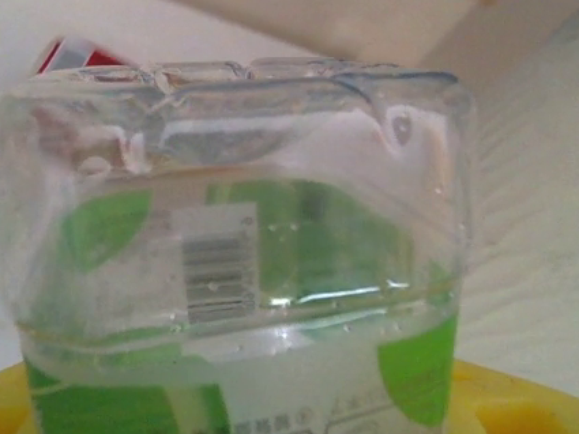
Where along the depth axis is the point at (432, 59), counting from the camera in inches? Format: JSON Answer: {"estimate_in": 20.8}
Where along the depth axis is the point at (566, 403), counting from the camera in inches? Format: JSON Answer: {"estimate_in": 3.0}
Where along the depth axis is the point at (566, 203), counting from the camera in inches? Format: JSON Answer: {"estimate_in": 9.1}
Where along the depth axis is the point at (217, 276), counting from the camera in inches? Format: JSON Answer: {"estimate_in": 2.4}
Where along the depth axis is the point at (348, 313), counting from the camera in inches? Format: JSON Answer: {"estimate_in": 2.5}
Where along the depth axis is the point at (437, 49), counting from the camera in inches? Format: JSON Answer: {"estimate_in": 20.3}
What's the distance to the point at (220, 253) from the camera position in inches? Format: JSON Answer: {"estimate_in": 2.4}
dist the point at (217, 276) to the point at (566, 403) in inches? Format: JSON Answer: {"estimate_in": 2.0}
